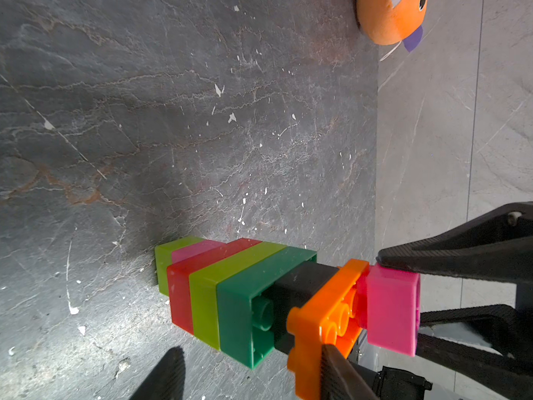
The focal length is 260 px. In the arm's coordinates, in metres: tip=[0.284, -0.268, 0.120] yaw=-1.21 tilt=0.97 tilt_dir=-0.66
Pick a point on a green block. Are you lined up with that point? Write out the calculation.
Green block: at (242, 296)
Spot straight below the gripper: (119, 301)
Offset right in the picture: about 0.006 m
Offset up in the picture: about 0.020 m
Picture right, in the arm's axes = (cos(yaw), sin(yaw)) = (cos(-1.21), sin(-1.21)) = (0.353, -0.936)
Picture up, in the arm's axes = (-sin(yaw), cos(yaw)) = (0.936, 0.353)
Move = offset right * picture right + offset up * picture up = 0.006 * (0.353, -0.936) + 0.020 * (0.936, 0.353) = (0.021, 0.001) m
Goal = tip + move = (0.284, -0.268) + (0.021, 0.001) = (0.305, -0.267) m
Distance to move = sqrt(0.021^2 + 0.001^2) = 0.021 m
Lined up (within 0.02 m)? 0.021 >= 0.02, so no
